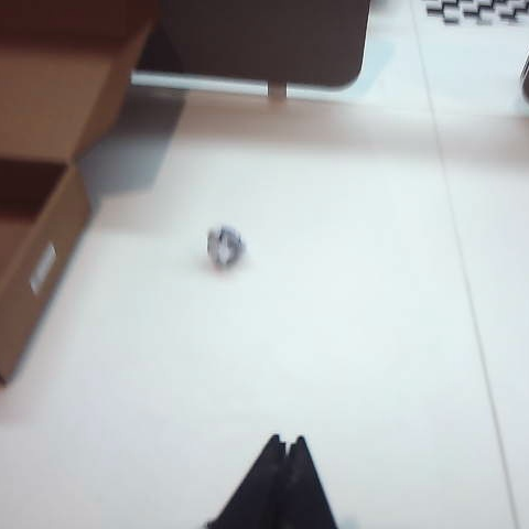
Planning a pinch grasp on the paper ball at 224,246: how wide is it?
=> 3.1 cm
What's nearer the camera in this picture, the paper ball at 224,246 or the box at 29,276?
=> the box
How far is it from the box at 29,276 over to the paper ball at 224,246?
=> 14.6 cm
